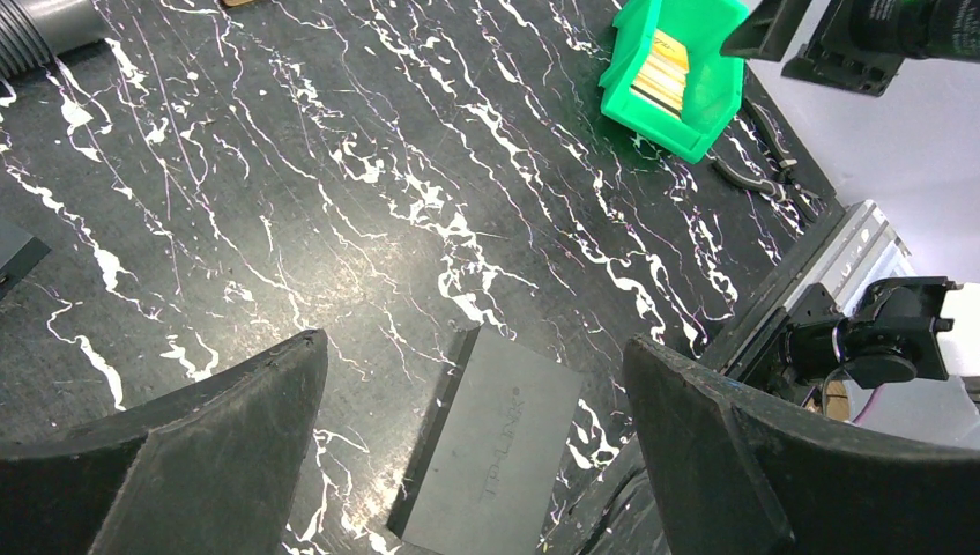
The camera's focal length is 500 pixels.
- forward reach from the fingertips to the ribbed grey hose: 0.238 m
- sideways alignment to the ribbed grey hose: 0.269 m to the left
